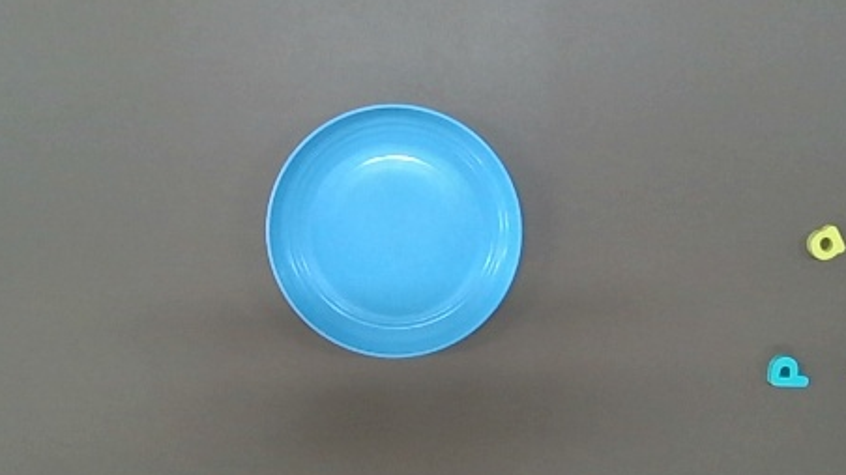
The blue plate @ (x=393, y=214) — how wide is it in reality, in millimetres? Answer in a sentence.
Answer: The breadth of the blue plate @ (x=393, y=214) is about 196 mm.
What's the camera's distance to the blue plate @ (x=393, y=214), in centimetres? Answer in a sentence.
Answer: The blue plate @ (x=393, y=214) is at a depth of 57.5 cm.
